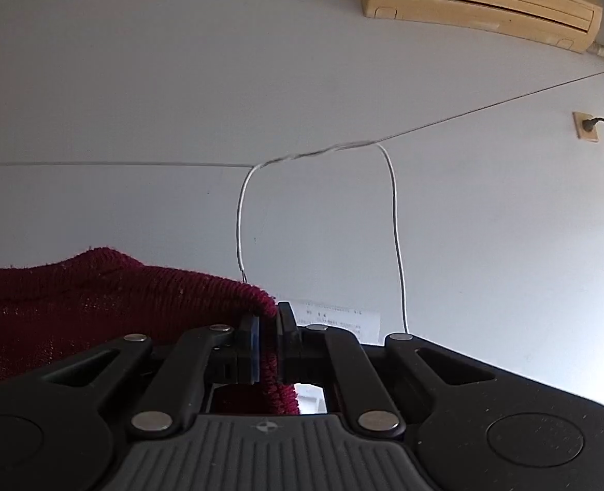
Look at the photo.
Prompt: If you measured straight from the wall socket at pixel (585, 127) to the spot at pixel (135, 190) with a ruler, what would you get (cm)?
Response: Best guess: 125.4 cm.

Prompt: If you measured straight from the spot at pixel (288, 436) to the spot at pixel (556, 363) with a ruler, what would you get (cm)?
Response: Best guess: 97.4 cm.

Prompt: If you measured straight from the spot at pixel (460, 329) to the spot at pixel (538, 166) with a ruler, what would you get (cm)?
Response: Best guess: 47.2 cm.

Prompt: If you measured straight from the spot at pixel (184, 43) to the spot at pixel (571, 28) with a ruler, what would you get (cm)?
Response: Best guess: 120.1 cm.

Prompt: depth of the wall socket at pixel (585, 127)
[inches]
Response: I'd estimate 34.7 in.

